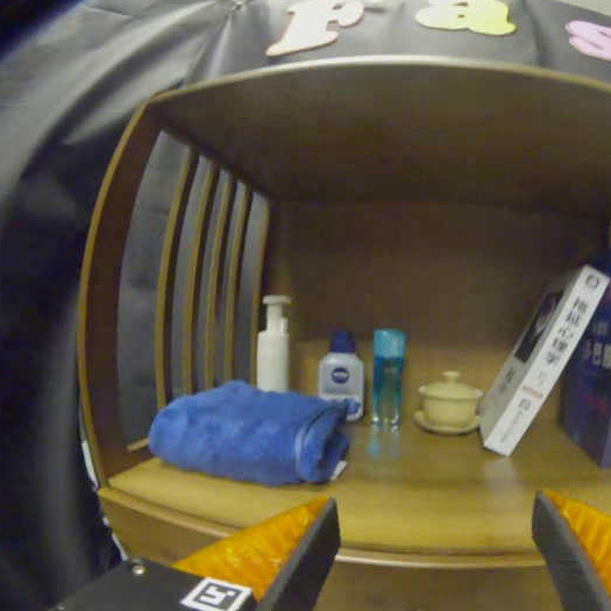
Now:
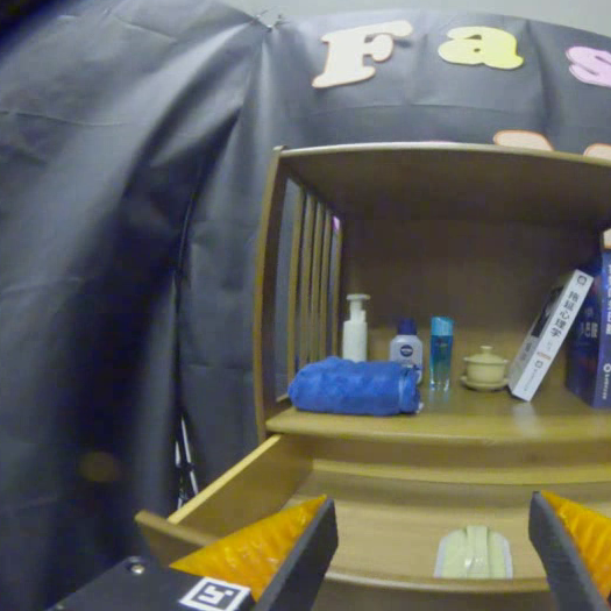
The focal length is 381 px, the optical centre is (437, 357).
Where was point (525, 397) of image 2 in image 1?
[503, 451]
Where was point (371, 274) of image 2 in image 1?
[305, 271]
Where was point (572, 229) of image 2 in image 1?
[573, 217]
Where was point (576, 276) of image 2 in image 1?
[585, 276]
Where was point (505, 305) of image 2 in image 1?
[483, 317]
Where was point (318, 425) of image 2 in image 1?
[177, 493]
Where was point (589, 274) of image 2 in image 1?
[604, 273]
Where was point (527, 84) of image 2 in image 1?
[519, 52]
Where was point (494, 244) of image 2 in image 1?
[469, 233]
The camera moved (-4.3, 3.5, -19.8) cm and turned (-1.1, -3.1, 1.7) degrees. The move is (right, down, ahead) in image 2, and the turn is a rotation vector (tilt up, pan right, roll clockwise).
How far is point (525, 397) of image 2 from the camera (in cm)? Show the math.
In image 1: (503, 451)
Lens distortion: too large to triangulate
Depth ≈ 60.2 cm
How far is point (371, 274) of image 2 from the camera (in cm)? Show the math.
In image 1: (305, 271)
Lens distortion: too large to triangulate
Depth ≈ 75.3 cm
